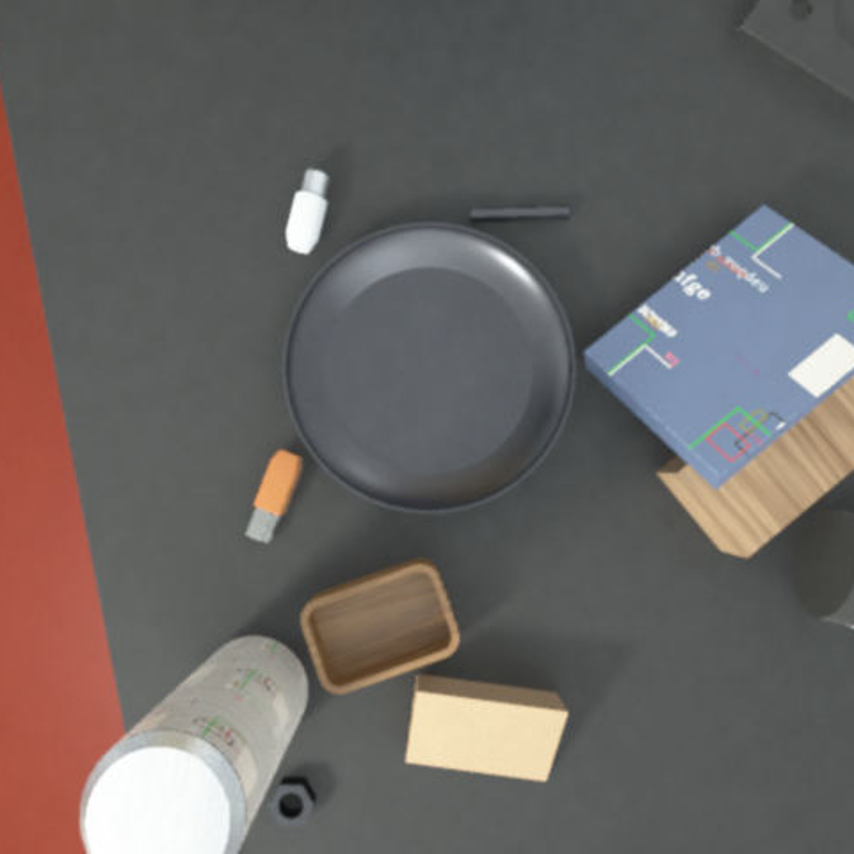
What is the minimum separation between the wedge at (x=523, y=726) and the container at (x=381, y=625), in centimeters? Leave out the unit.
0.9
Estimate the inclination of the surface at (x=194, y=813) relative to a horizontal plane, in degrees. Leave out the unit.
0
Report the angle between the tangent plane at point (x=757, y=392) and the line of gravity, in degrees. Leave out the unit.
65
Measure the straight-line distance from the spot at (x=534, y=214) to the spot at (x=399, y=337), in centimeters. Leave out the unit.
9.2
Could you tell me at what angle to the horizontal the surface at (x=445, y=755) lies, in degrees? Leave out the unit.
33
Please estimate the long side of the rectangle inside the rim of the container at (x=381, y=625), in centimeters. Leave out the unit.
6.2
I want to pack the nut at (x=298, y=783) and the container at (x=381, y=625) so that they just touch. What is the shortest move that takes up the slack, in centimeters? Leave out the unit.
5.0
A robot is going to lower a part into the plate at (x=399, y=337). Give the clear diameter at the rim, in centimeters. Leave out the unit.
14.1
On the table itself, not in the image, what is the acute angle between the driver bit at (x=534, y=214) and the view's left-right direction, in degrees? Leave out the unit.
2
